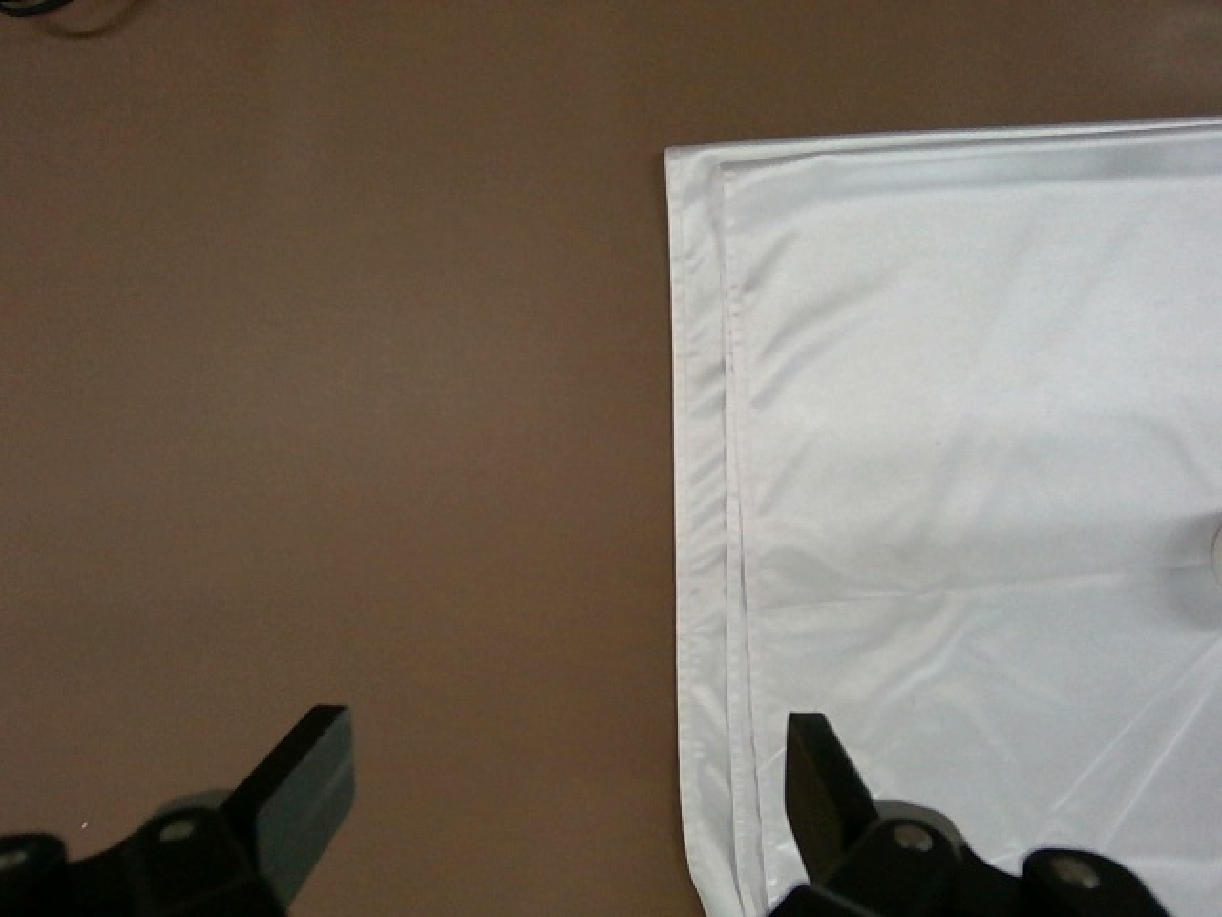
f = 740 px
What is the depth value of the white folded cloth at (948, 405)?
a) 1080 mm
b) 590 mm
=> b
